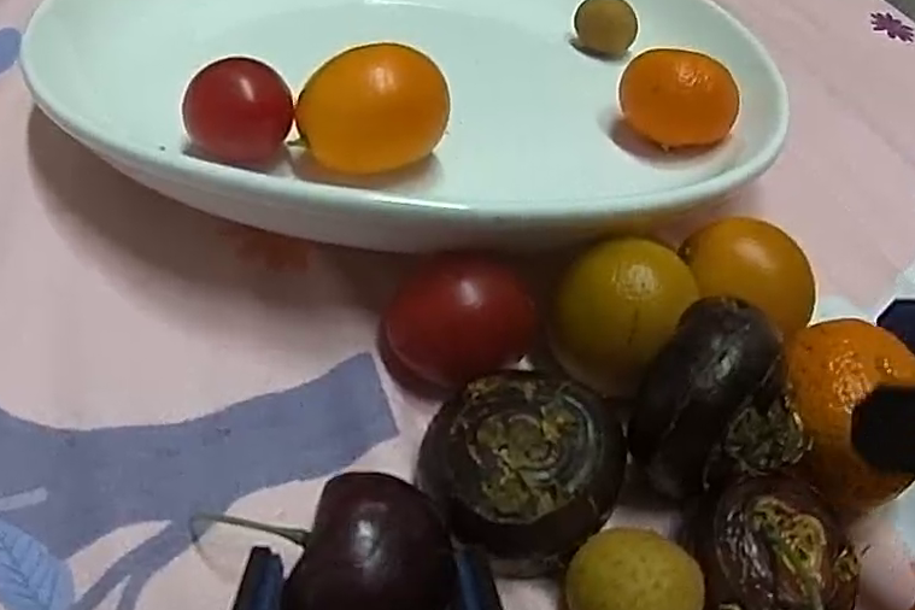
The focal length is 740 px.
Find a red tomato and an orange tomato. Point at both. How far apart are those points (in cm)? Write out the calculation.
Red tomato: pixel (239, 111), depth ≈ 17.8 cm
Orange tomato: pixel (373, 111), depth ≈ 17.6 cm
Offset across the image ≈ 3.4 cm
Depth offset = 17.8 − 17.6 = 0.2 cm
Straight-line distance = √(offset across the image² + depth offset²) = √(3.4² + 0.2²) = 3.4 cm
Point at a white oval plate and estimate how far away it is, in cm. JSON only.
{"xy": [533, 159], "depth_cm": 21.1}
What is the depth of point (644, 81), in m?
0.202
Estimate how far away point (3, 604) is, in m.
0.125
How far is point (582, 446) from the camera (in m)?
0.131
